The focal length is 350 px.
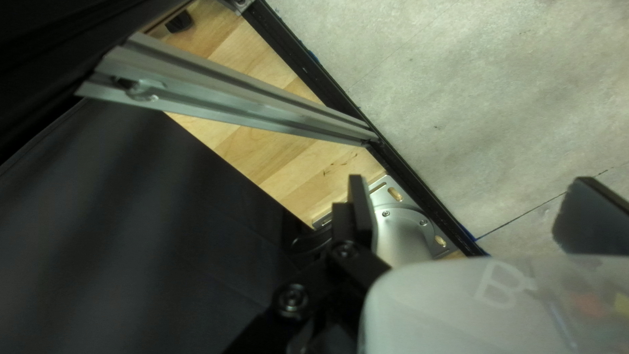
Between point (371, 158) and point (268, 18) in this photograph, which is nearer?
point (268, 18)

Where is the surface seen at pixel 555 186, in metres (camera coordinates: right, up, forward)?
(0.312, -0.011, 0.455)

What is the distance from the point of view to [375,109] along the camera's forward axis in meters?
0.38

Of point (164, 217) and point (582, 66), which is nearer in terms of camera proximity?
point (582, 66)

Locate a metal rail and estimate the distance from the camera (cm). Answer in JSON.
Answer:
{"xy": [242, 98], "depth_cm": 16.7}

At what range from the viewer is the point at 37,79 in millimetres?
94

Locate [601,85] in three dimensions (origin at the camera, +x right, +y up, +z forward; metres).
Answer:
(0.306, 0.098, 0.373)

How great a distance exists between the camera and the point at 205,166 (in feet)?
1.49

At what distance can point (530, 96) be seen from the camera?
0.38m

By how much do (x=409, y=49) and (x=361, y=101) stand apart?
69 millimetres

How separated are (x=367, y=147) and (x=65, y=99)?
30.7cm

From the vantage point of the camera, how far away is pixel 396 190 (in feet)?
1.47

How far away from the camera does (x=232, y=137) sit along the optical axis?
395 mm

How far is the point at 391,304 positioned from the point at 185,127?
0.37 meters

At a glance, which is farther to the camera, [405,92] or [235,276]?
[235,276]

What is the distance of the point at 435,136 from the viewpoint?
404 millimetres

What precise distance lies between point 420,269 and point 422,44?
0.31m

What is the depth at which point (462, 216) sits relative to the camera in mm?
483
